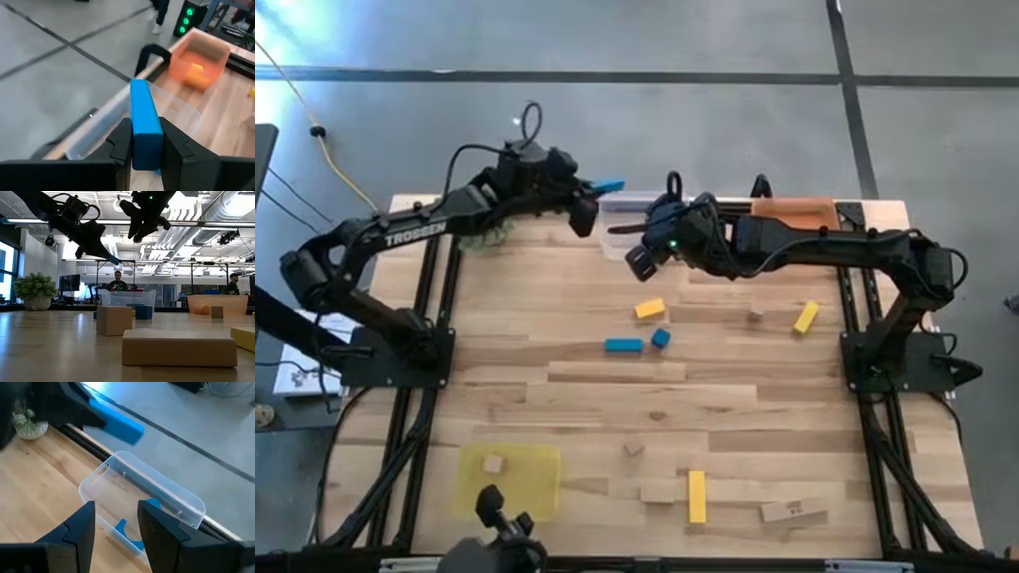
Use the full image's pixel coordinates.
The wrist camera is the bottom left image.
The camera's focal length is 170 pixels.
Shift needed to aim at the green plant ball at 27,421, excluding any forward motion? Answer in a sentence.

To face the green plant ball at 27,421 head-on, the hand should translate 17.8 centimeters left and 4.0 centimeters up.

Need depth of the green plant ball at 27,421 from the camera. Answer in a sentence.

The z-distance from the camera to the green plant ball at 27,421 is 38.4 centimeters.

